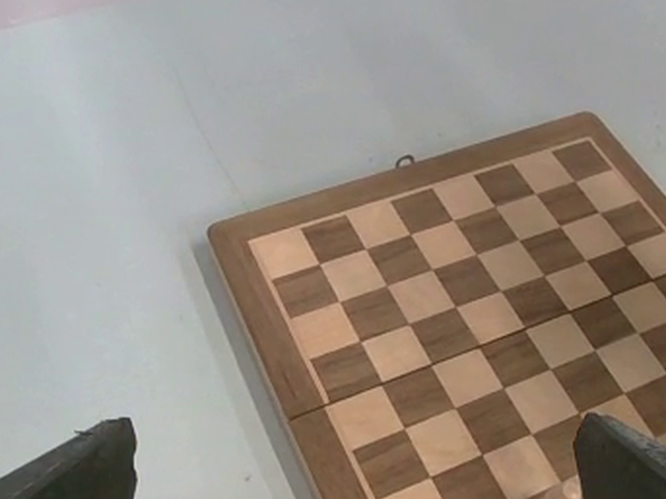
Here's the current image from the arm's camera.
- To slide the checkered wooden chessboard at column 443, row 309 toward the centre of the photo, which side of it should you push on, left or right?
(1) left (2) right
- 2
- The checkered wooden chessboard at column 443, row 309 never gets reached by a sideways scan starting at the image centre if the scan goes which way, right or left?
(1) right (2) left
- 2
